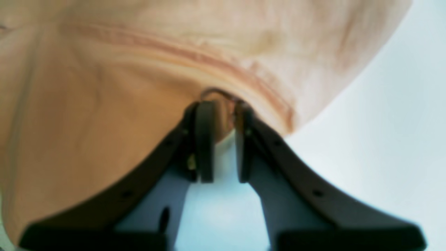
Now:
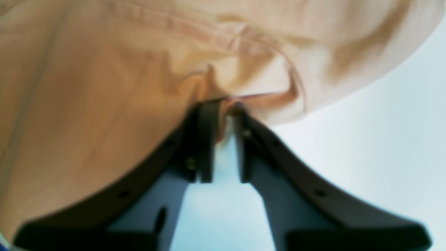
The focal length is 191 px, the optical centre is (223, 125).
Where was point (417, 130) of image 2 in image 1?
[407, 101]
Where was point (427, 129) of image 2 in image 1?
[419, 99]
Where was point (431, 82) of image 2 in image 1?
[418, 46]
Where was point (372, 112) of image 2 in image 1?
[350, 86]
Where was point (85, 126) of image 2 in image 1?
[52, 127]
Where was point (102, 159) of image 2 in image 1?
[71, 158]
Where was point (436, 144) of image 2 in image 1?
[432, 115]
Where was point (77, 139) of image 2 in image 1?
[47, 141]
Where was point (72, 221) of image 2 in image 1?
on the gripper
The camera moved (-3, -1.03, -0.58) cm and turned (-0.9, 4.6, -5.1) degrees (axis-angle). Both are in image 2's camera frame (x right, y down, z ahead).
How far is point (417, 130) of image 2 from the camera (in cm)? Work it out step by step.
Match in image 1: (407, 101)
Lens distortion: small
With the camera's turn undone = (407, 101) rotated by (0.9, -4.6, 5.1) degrees = (381, 114)
Shift in x = 381 - 417 = -36 px
Pixels from centre = 381 - 223 = 158 px
Depth = (focal length · move right - pixels from centre · move ahead) / shift = (191 · (-3) - 158 · (-0.58)) / (-36) = (-573 - (-91.64)) / (-36) = -481.36 / (-36) = 13.4 cm
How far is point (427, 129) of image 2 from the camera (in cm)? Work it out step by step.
Match in image 1: (419, 99)
Lens distortion: small
With the camera's turn undone = (419, 99) rotated by (0.9, -4.6, 5.1) degrees = (392, 114)
Shift in x = 392 - 427 = -35 px
Pixels from centre = 392 - 223 = 169 px
Depth = (focal length · move right - pixels from centre · move ahead) / shift = (191 · (-3) - 169 · (-0.58)) / (-35) = (-573 - (-98.02)) / (-35) = -474.98 / (-35) = 13.6 cm
